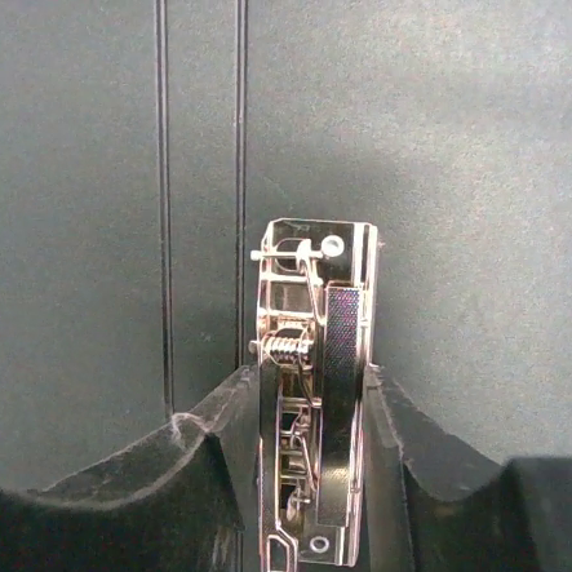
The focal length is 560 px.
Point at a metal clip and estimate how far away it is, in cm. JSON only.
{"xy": [315, 256], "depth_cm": 13.6}
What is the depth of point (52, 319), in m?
0.154
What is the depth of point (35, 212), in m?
0.148
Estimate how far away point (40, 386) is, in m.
0.159
